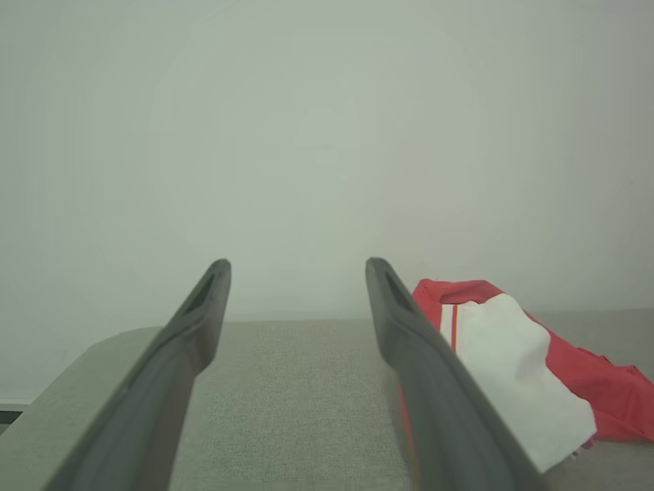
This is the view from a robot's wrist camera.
The distance from the camera to the surface at (554, 128) comes out to sixty-four centimetres.
The depth of the surface at (19, 156) is fifty-three centimetres.
The distance from the camera to the surface at (158, 206) comes out to fifty-eight centimetres.
The surface at (331, 424) sits thirty centimetres from the camera.
Going straight from the surface at (50, 266) to the surface at (247, 187) covers forty-two centimetres.
